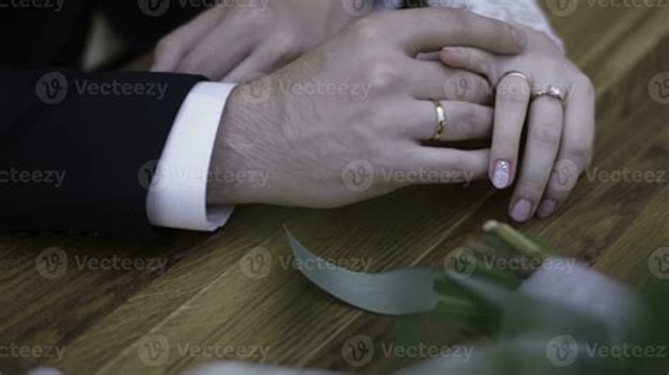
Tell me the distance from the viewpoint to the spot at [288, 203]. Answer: ~0.894 m
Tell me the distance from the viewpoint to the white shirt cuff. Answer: ~0.876 m
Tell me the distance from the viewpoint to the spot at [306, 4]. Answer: ~1.000 m
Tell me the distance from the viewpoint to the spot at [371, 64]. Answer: ~0.880 m
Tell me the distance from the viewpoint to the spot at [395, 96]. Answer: ~0.882 m
